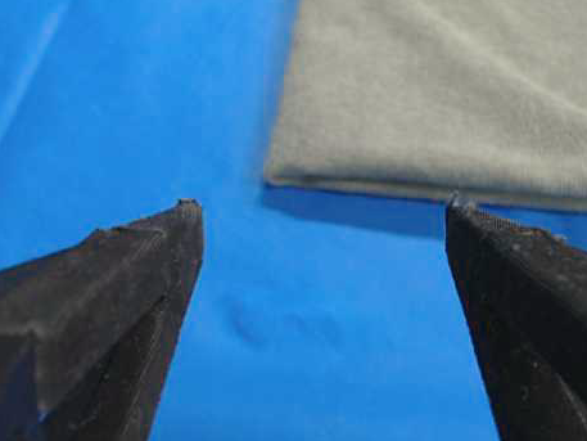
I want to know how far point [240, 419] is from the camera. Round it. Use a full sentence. The estimated depth of point [240, 419] from the camera is 34 cm.
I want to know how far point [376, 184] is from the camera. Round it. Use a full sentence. The estimated depth of point [376, 184] from the camera is 40 cm.
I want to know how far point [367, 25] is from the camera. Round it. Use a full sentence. The estimated depth of point [367, 25] from the camera is 44 cm.
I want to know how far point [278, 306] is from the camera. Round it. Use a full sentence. The estimated depth of point [278, 306] from the camera is 37 cm.
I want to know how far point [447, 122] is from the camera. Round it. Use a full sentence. The estimated depth of point [447, 122] from the camera is 40 cm.
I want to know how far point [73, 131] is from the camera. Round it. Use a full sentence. The estimated depth of point [73, 131] from the camera is 43 cm.
